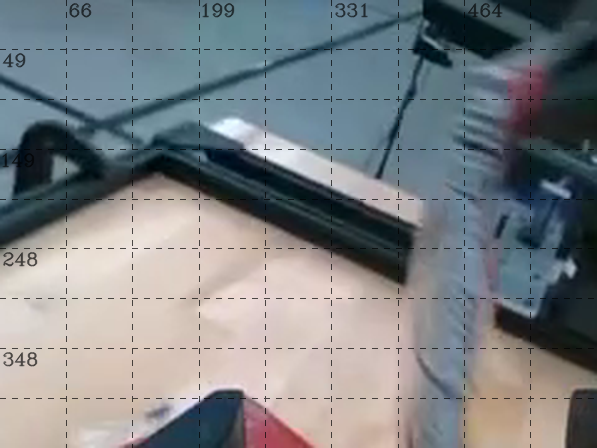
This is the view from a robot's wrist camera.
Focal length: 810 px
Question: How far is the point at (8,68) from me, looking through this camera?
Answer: 2.99 m

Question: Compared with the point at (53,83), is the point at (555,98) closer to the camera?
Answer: Yes

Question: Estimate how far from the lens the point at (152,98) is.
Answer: 3.10 m

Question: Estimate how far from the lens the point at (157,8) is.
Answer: 4.26 m

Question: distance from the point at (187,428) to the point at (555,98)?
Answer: 0.20 m

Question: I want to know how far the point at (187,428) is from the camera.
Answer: 0.09 m

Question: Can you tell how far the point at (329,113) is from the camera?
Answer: 3.48 m

